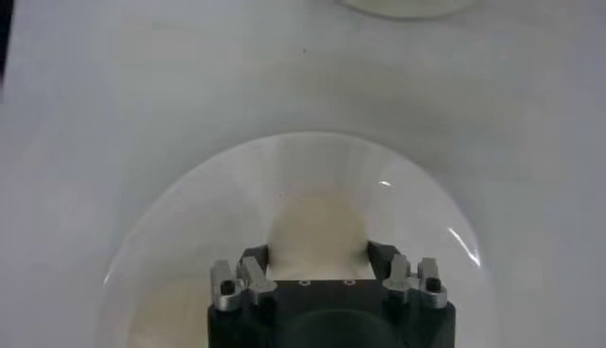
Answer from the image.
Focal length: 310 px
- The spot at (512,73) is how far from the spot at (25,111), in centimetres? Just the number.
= 41.8
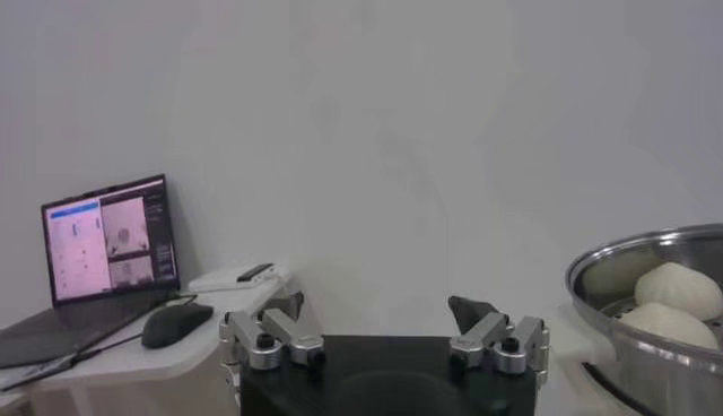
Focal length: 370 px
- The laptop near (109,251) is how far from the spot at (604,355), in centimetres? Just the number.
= 97.8
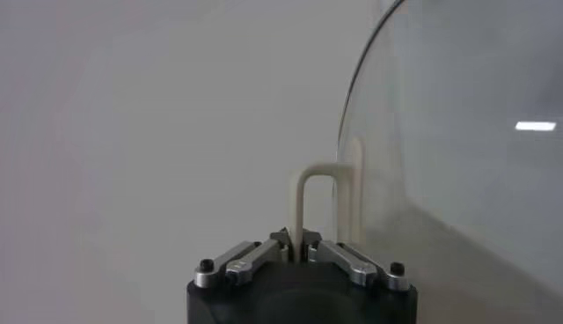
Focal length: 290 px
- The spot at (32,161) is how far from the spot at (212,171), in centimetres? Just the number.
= 39.1
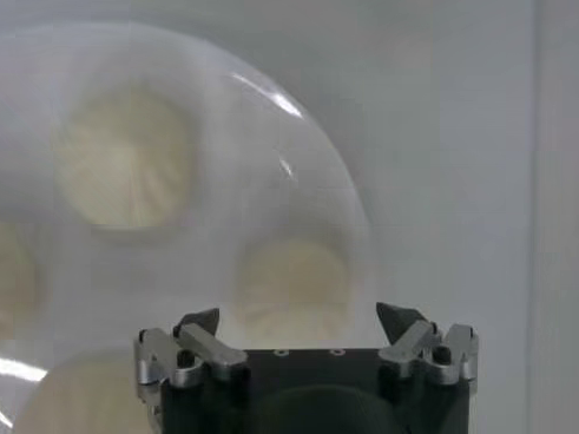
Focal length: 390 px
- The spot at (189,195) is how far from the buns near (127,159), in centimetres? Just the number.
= 4.4
